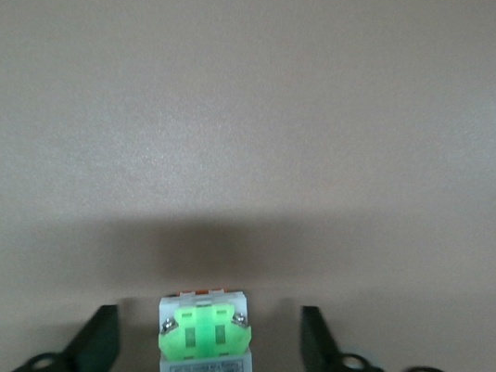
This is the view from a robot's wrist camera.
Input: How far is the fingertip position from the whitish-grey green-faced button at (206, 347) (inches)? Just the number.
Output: 0.7
